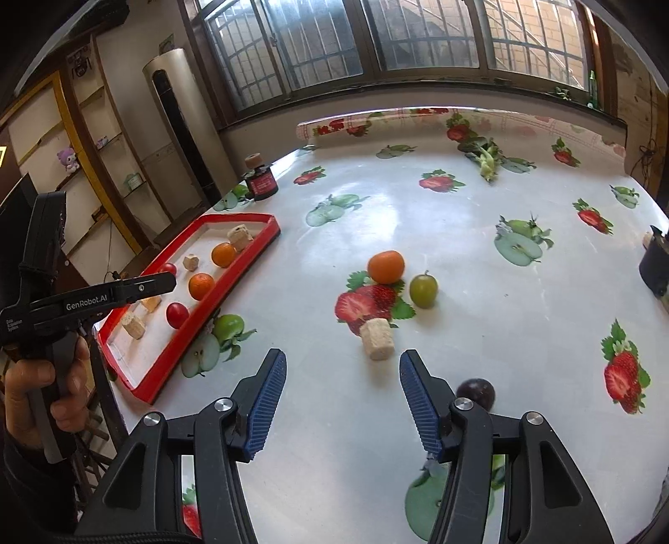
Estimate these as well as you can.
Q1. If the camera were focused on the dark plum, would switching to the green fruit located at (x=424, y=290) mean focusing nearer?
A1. no

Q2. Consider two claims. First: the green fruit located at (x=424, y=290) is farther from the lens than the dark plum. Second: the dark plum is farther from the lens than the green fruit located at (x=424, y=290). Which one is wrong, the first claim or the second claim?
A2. the second claim

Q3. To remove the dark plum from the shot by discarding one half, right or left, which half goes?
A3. right

